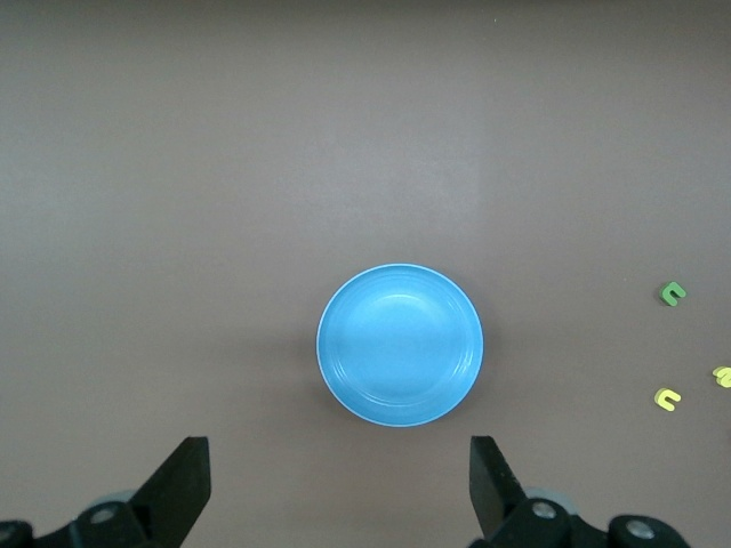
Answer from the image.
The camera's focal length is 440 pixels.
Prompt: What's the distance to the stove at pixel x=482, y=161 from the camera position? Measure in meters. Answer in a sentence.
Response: I don't see a stove.

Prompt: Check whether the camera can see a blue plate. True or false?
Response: true

